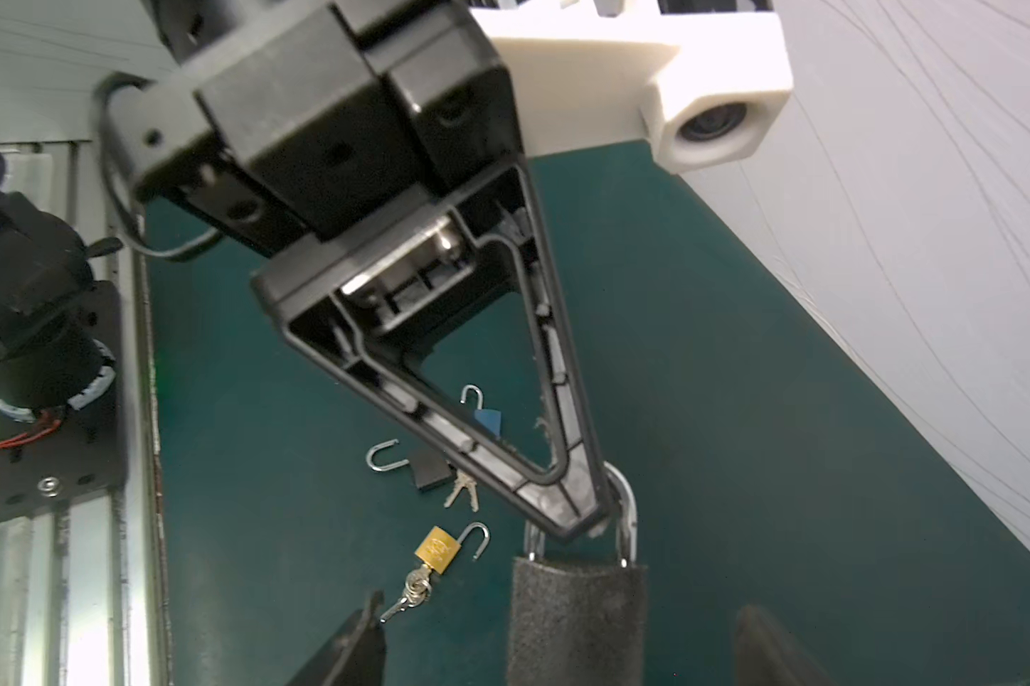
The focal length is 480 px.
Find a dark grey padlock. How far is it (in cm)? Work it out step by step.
Position in the image: (578, 605)
Opposite edges: (513, 580), (646, 589)
Size in the image = √((646 − 513)² + (589 − 580)²) = 133 px
True size ≈ 3.0 cm
Distance = focal length × true size / size in the image = 480 × 3.0 / 133 = 10.8 cm
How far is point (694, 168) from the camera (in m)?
0.15
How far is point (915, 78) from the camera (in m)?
0.51
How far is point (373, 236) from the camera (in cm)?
10.1
